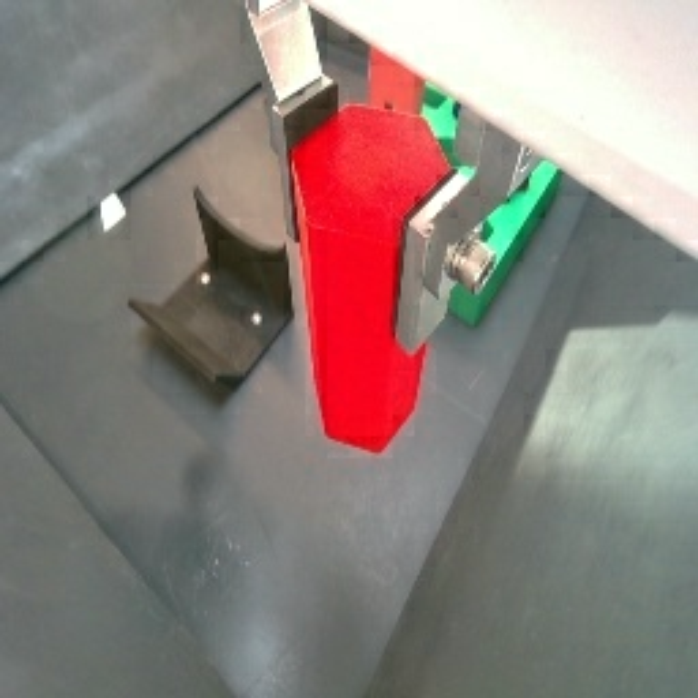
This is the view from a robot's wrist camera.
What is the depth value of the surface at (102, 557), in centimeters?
It's 31.0 centimeters away.
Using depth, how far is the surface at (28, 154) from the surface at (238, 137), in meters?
~0.256 meters
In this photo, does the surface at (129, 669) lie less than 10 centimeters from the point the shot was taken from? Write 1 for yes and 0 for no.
0
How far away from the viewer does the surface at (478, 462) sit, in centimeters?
About 35.1 centimeters from the camera.
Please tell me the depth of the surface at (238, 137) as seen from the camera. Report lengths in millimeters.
Estimated at 614 millimeters.
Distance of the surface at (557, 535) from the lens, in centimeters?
Somewhere near 25.6 centimeters.
